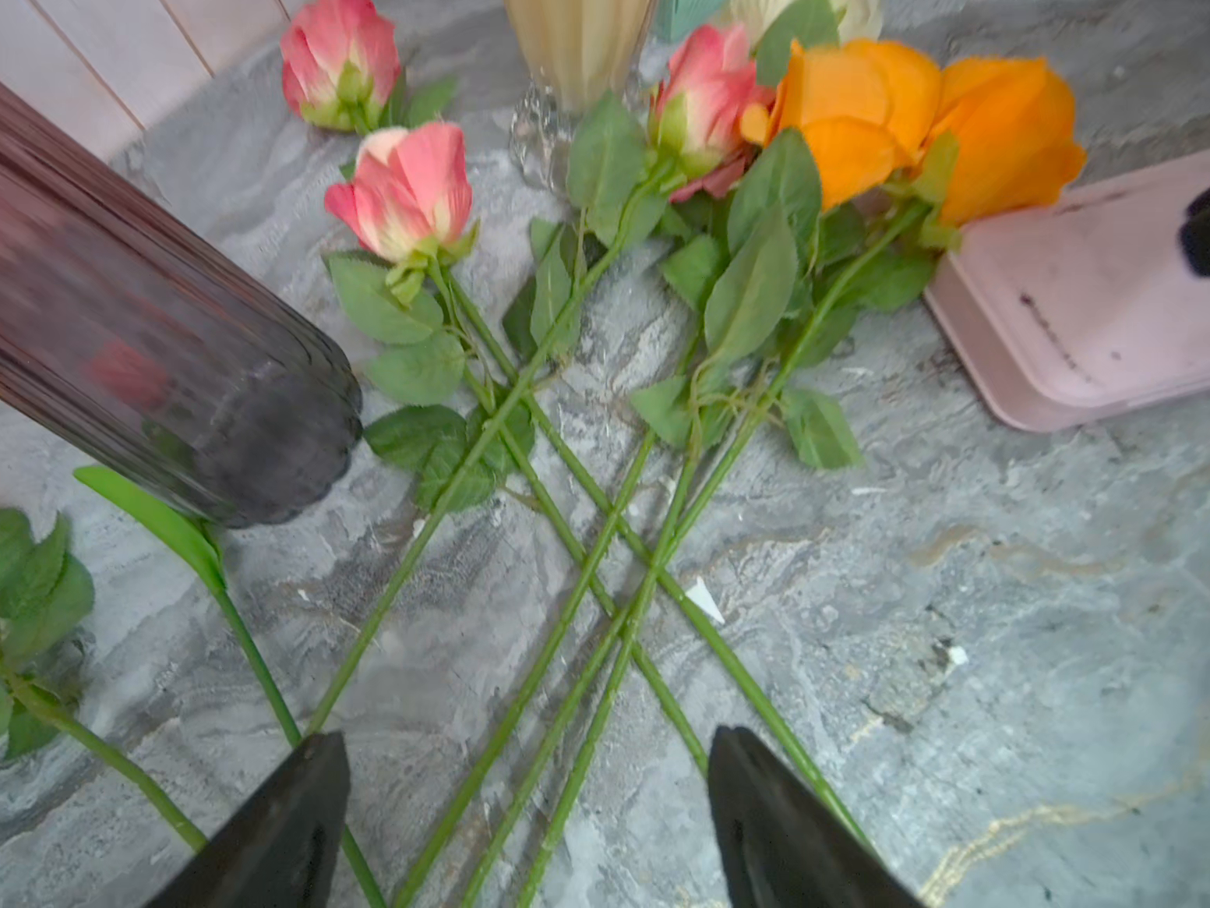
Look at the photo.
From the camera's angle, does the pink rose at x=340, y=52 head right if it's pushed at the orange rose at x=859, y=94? yes
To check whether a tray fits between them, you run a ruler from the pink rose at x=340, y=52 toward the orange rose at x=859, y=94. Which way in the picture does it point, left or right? right
